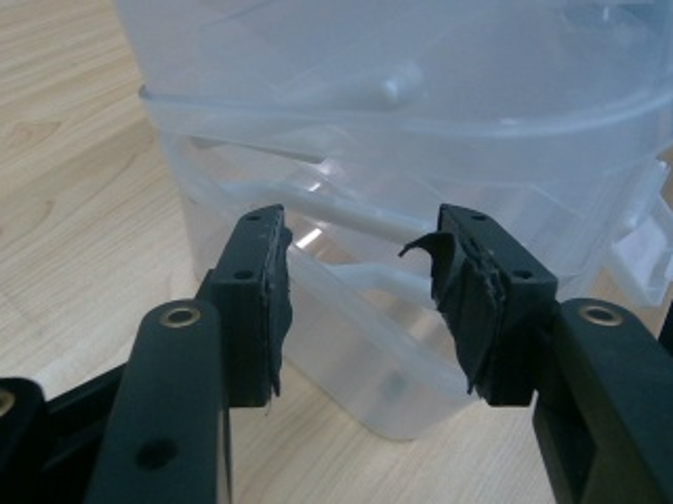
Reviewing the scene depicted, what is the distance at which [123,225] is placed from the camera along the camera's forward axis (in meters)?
0.287

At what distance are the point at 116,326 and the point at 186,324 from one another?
204 mm

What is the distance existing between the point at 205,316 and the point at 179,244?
22.5cm

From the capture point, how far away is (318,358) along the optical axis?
254 mm

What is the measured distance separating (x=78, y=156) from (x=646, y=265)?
14.22 inches

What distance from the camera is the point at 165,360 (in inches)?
2.52

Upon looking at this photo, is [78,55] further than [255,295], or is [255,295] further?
[78,55]

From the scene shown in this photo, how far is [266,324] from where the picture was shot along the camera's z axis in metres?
0.081

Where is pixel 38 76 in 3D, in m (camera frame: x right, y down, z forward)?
(-0.235, -0.138, 0.353)

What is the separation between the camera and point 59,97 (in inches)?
13.51

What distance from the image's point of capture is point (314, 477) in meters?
0.221

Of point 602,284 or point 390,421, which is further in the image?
point 602,284

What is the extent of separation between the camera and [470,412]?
0.255 m

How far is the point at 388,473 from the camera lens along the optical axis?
0.228 m

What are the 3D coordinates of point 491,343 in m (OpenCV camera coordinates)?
(0.028, 0.017, 0.084)

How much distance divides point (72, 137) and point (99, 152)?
0.084 feet

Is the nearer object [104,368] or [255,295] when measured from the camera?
[255,295]
